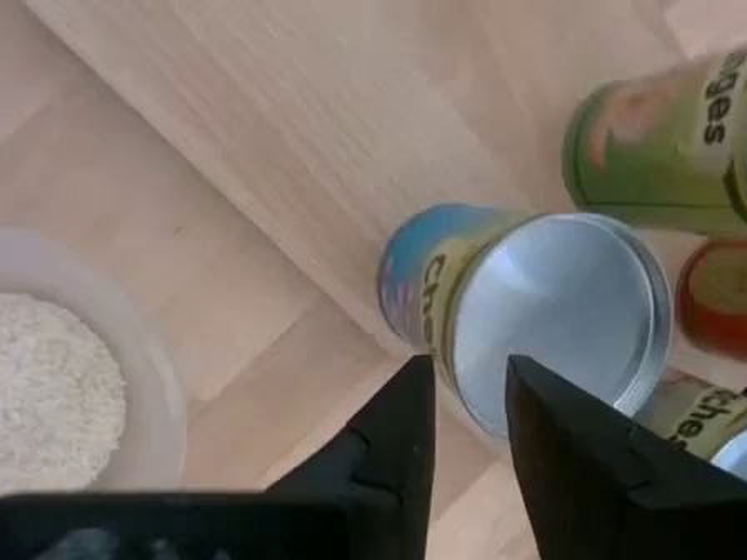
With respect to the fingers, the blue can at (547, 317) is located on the right.
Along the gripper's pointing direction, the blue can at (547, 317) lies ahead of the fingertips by 4.3 centimeters.
